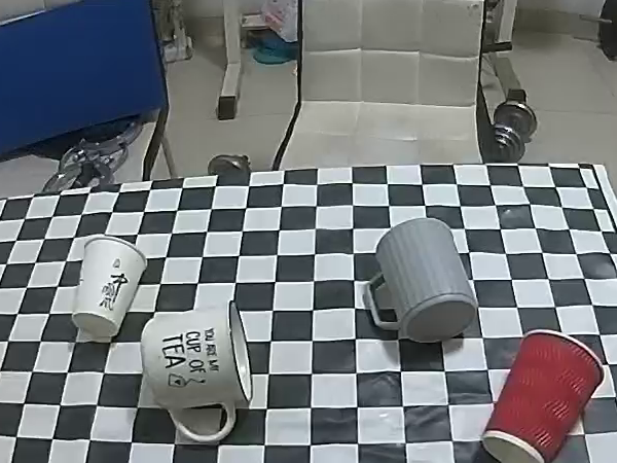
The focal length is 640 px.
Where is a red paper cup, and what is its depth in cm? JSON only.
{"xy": [553, 375], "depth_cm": 55.9}
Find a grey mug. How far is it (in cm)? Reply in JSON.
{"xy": [423, 277], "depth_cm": 61.5}
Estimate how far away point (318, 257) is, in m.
0.720
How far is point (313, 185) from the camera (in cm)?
79.4
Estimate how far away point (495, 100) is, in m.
2.097
